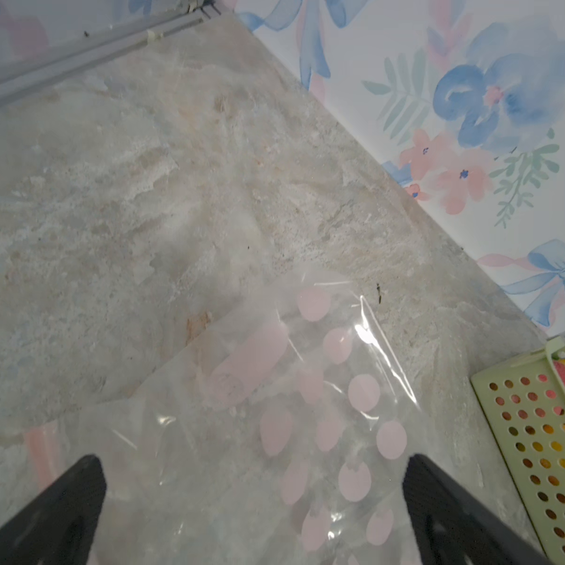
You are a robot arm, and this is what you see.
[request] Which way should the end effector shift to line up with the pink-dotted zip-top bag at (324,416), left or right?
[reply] right
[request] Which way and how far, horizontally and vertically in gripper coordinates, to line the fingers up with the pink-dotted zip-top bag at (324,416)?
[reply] Shift 5.4 centimeters right and 10.9 centimeters down.
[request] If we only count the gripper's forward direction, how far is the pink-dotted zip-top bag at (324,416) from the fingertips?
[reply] Around 11.7 centimeters forward.
